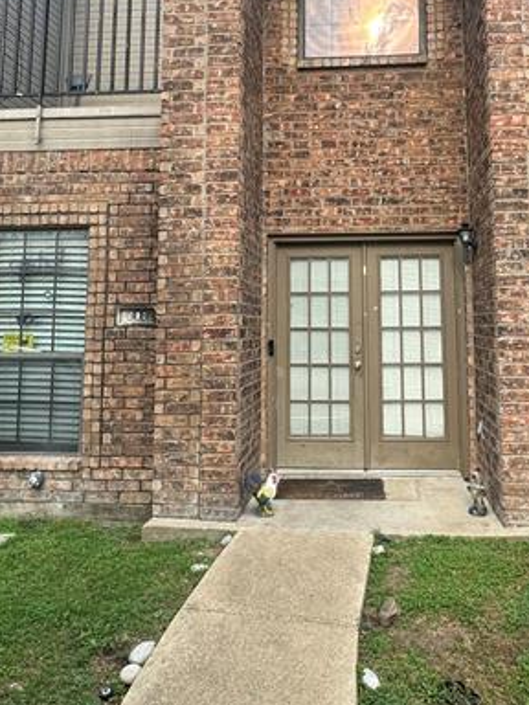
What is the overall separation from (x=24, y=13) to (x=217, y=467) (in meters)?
6.82

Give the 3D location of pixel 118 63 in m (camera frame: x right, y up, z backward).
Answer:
(-1.89, 3.75, -7.96)

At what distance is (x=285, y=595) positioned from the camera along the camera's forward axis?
404 centimetres

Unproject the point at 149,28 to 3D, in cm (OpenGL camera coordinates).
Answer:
(-140, 396, -741)

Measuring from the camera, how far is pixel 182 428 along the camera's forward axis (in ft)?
17.4

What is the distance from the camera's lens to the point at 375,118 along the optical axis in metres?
5.88

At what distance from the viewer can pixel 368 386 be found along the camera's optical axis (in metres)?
6.22

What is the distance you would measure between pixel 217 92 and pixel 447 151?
2263mm

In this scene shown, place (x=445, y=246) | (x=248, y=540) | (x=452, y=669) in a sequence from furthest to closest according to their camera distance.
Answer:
(x=445, y=246), (x=248, y=540), (x=452, y=669)

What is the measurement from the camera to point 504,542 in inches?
186

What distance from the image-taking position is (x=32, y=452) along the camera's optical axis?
591cm

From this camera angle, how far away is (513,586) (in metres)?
4.08

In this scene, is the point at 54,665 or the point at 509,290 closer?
the point at 54,665

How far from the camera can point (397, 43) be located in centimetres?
592

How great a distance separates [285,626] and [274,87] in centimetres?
468

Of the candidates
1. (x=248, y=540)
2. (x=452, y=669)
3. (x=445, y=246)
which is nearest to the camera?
(x=452, y=669)

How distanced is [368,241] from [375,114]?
1.24 m

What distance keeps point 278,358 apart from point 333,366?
54cm

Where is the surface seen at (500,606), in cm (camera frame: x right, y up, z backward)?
(137, -143, -384)

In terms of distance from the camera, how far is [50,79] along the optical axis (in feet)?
27.2

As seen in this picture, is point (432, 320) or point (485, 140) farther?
point (432, 320)

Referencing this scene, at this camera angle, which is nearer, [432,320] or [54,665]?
[54,665]

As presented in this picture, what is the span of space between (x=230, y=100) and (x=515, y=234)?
2.57 m
